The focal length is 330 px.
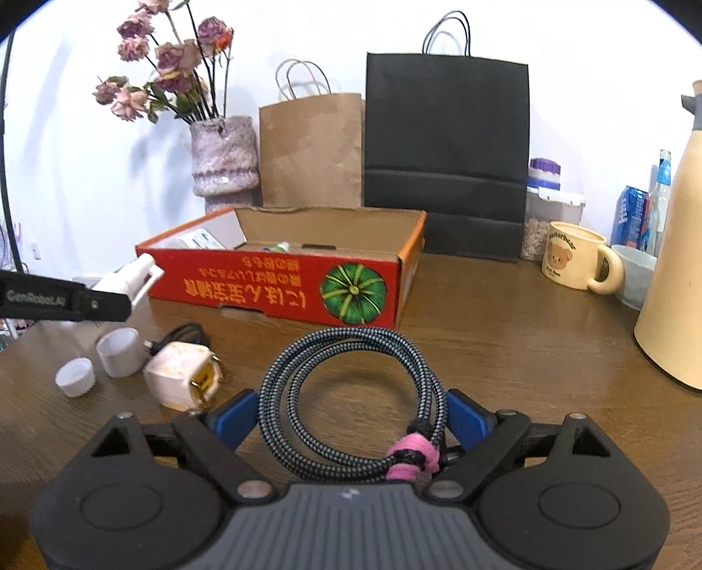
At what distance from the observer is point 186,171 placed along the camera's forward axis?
0.66 m

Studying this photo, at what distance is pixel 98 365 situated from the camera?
9.79 inches

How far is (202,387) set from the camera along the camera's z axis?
207 millimetres

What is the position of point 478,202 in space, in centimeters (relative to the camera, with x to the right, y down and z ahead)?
(19.4, -17.5, 45.5)

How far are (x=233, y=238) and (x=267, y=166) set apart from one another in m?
0.16

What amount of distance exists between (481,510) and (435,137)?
498 millimetres

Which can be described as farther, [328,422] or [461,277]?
[461,277]

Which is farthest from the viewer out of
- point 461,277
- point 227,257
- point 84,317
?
point 461,277

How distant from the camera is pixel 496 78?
0.35m

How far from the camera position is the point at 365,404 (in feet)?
0.72

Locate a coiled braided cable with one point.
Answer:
(351, 395)

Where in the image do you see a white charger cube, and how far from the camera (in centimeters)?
[182,379], 19.1 centimeters

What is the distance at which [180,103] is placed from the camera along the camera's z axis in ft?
1.52

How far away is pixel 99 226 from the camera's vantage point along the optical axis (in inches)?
31.74

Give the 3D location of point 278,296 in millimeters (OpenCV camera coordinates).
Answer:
(-71, -20, 311)

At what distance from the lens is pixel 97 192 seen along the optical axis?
745mm

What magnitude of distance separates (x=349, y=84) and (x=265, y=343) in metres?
0.52

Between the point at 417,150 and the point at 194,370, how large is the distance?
1.412 feet

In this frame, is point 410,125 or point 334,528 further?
point 410,125
